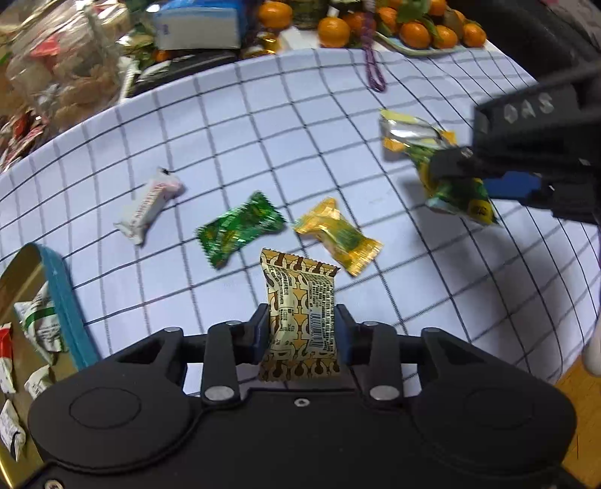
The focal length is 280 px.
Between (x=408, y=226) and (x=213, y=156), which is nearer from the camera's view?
(x=408, y=226)

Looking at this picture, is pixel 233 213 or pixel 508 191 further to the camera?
pixel 233 213

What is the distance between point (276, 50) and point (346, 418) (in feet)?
1.138

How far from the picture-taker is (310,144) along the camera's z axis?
221 mm

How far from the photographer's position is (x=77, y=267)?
188mm

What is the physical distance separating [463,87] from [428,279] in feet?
0.805

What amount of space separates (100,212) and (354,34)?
0.339 m

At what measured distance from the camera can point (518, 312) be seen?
16.2 cm

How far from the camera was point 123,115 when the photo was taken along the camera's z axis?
0.671ft

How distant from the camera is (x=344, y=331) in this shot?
10.9 centimetres

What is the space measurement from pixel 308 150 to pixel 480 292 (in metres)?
0.173

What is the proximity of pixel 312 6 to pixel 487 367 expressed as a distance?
1.326 ft

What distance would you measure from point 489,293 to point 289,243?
0.150m

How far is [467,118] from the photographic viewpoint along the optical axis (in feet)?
0.766

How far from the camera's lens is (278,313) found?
5.37 inches

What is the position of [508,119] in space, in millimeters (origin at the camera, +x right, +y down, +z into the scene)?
(65, -40, 65)

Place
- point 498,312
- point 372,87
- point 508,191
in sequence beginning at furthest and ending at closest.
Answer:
point 372,87 → point 498,312 → point 508,191

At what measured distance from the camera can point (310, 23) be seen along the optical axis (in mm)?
290

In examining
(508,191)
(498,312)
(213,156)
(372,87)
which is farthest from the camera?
(372,87)

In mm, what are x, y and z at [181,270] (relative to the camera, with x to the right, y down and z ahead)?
(-87, 18, 185)

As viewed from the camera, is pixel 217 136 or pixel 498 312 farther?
pixel 217 136

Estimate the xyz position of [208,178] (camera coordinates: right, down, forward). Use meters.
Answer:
(-0.077, -0.054, 0.213)

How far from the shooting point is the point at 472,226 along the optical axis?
0.189m
